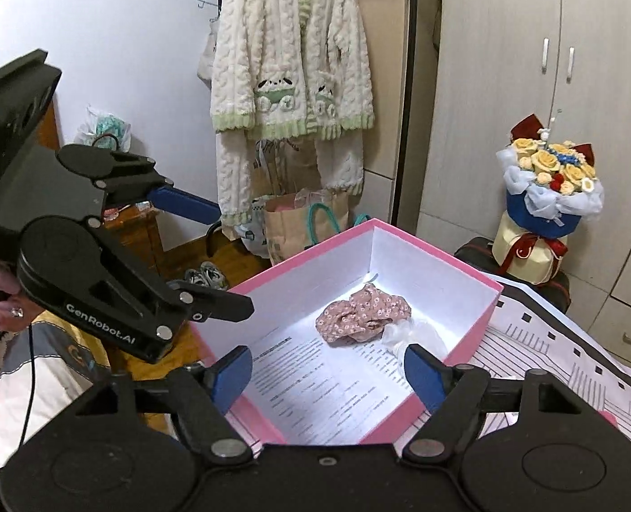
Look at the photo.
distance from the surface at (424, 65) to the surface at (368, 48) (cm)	21.5
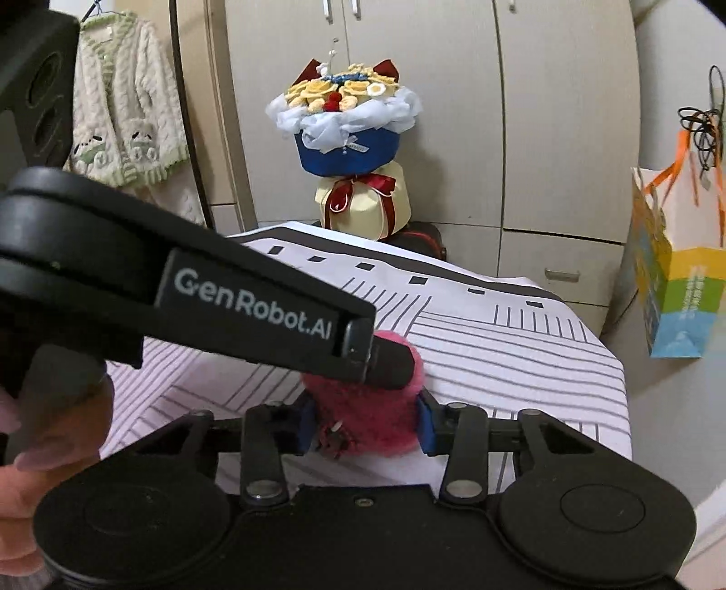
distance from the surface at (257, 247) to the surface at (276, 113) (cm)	34.1
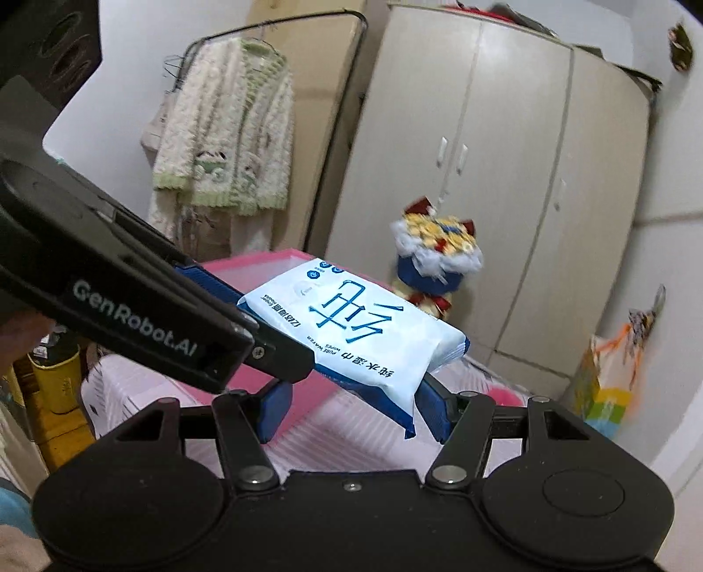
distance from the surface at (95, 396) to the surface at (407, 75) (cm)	126.1
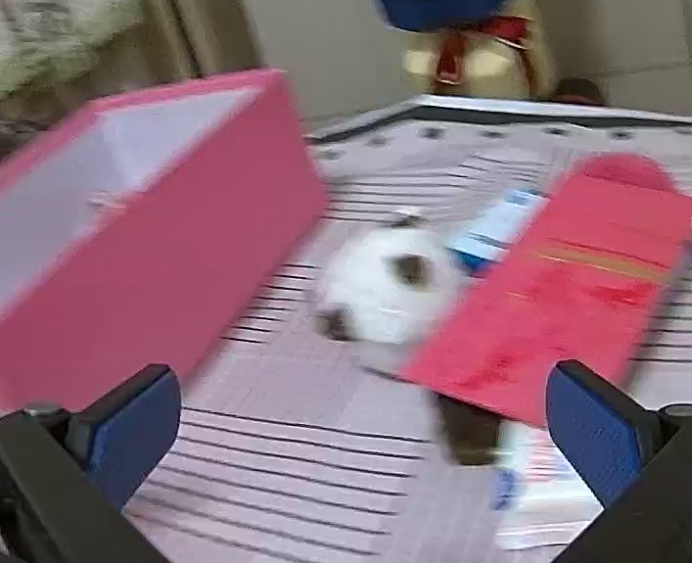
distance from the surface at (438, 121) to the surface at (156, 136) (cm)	24.8
